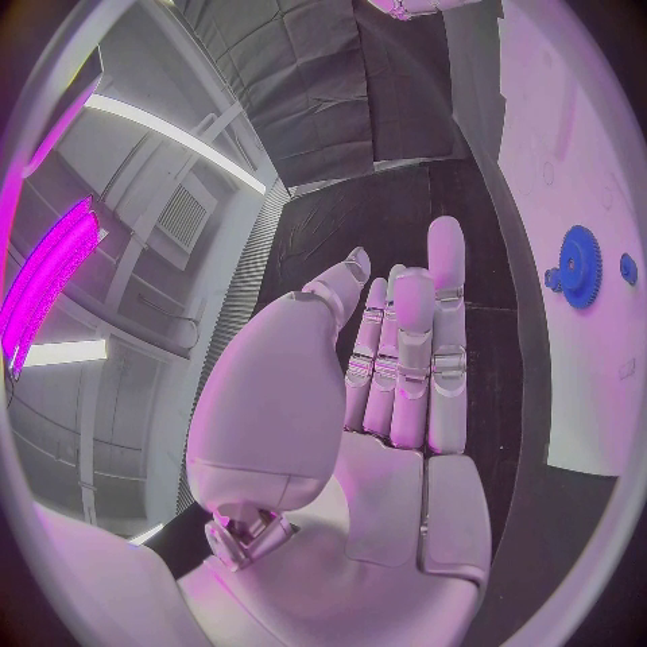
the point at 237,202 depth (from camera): 1.688 m
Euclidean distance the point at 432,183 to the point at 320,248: 0.704 m
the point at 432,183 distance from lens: 0.793 m
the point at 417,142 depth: 0.784 m
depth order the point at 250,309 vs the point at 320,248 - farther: the point at 250,309
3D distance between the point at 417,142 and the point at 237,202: 1.745 m
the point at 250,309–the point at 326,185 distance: 0.888 m
